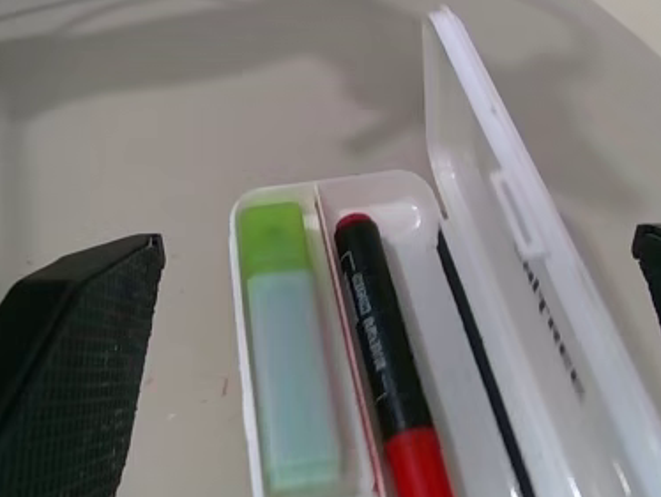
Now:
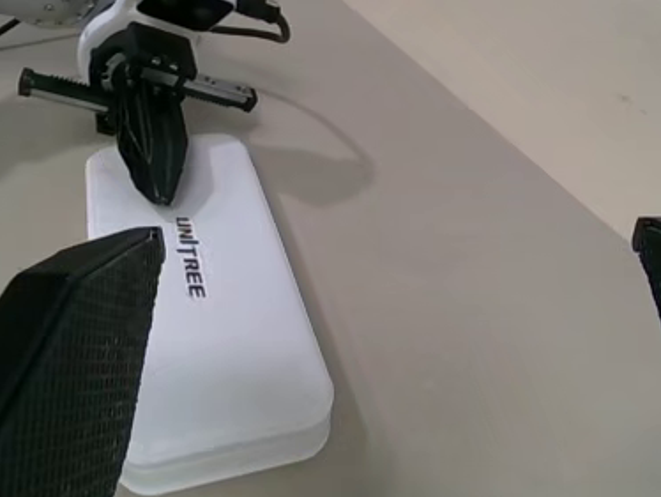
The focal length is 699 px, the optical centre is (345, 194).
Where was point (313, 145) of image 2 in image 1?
hidden
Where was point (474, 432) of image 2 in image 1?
out of view
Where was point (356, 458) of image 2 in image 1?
out of view
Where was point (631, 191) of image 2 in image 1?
out of view
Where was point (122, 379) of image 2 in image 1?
on the gripper
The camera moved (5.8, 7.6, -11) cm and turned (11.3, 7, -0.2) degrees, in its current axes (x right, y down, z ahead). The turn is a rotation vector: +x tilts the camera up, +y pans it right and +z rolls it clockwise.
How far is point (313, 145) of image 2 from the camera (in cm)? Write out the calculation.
Same point in image 1: hidden, so can't triangulate
Estimated depth ~ 42.9 cm
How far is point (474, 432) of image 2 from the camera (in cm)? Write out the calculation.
Same point in image 1: out of view, so can't triangulate
Estimated depth ~ 27.9 cm
